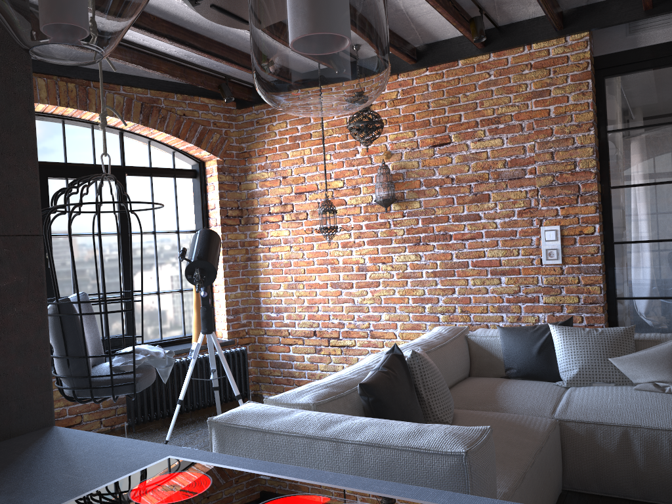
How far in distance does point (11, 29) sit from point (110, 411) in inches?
153

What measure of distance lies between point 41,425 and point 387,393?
1.40 m

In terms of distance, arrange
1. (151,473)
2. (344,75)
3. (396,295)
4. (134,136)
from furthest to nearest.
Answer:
(134,136), (396,295), (151,473), (344,75)

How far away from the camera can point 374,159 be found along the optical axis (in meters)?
4.59

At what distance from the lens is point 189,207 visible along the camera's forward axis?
41.7 metres

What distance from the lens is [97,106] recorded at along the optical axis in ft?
14.5

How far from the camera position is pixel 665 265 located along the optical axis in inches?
149

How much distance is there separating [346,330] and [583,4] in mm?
2874

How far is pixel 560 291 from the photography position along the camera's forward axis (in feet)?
12.9

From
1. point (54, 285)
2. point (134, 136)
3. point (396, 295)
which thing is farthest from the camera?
point (134, 136)

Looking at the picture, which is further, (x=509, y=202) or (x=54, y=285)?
(x=509, y=202)

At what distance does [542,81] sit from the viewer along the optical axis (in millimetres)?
3926

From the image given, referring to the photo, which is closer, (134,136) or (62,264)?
(134,136)

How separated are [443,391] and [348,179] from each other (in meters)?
2.33

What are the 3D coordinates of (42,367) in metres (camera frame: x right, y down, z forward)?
(-0.76, 0.29, 1.51)

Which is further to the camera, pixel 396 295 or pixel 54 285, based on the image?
pixel 396 295

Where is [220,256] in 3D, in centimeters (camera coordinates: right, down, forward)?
(-102, 0, 515)

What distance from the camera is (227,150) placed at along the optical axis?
519 cm

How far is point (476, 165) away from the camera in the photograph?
418 centimetres

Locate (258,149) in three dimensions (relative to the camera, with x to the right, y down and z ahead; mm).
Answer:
(-690, -945, 5162)

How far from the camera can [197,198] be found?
5292 millimetres

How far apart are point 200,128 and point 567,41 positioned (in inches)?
116

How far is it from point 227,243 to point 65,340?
2417 millimetres
